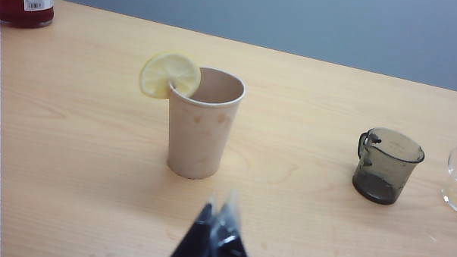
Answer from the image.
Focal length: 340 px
I need the approach-axis distance from the fingertips to the lemon slice. Reply in plain English.
Answer:
The lemon slice is 0.208 meters ahead.
What forward advance puts the fingertips level with the paper cup? Reply in plain English.
Answer:
About 0.181 meters, forward only.
Does the paper cup lie on the left-hand or right-hand side of the gripper? Reply in plain English.
Answer:
The paper cup? left.
Give me the side offset to the lemon slice, measured from the fingertips. Reply in plain English.
Answer:
Approximately 0.065 meters to the left.
